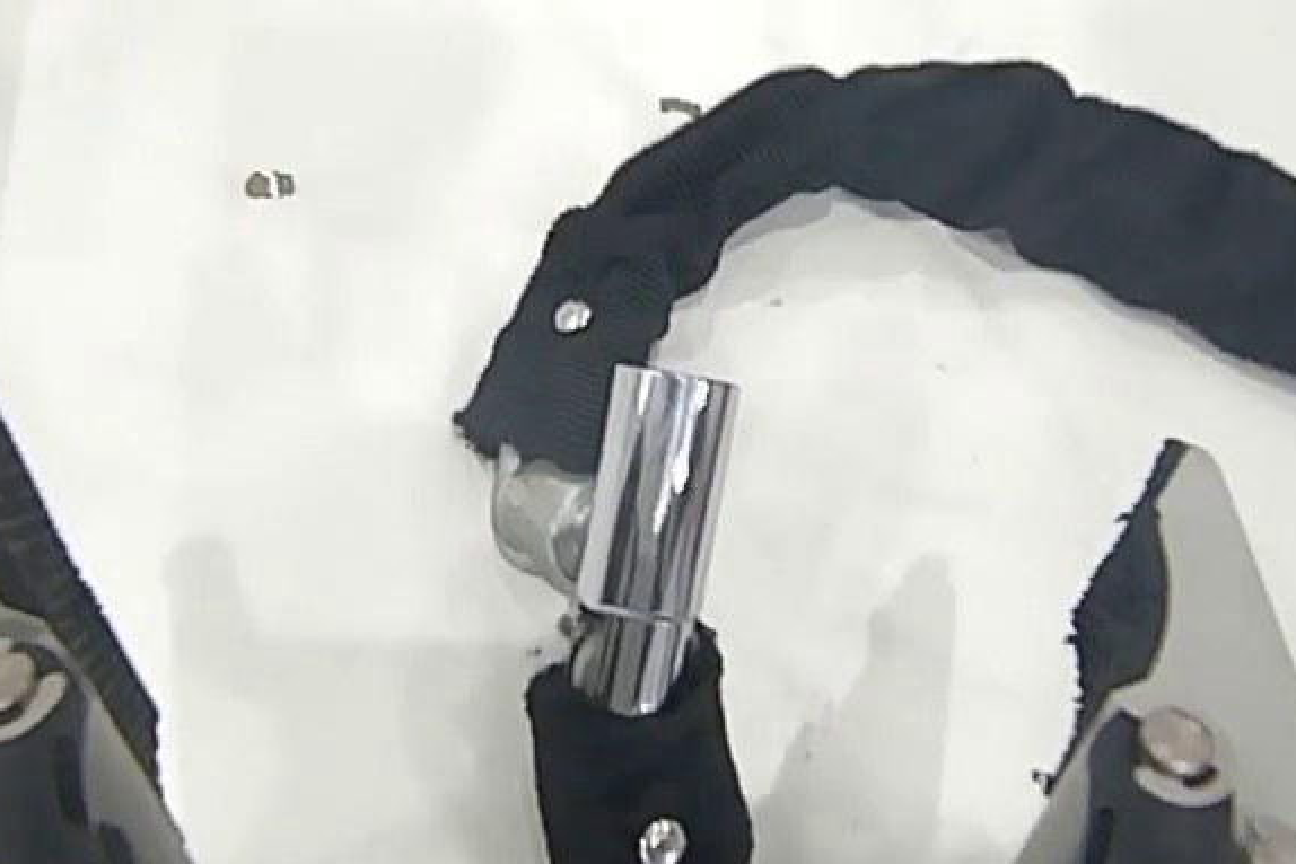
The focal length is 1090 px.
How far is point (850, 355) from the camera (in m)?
0.19
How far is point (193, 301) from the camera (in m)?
0.19
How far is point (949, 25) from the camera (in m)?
0.21
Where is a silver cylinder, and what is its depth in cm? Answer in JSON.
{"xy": [667, 425], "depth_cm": 14.9}
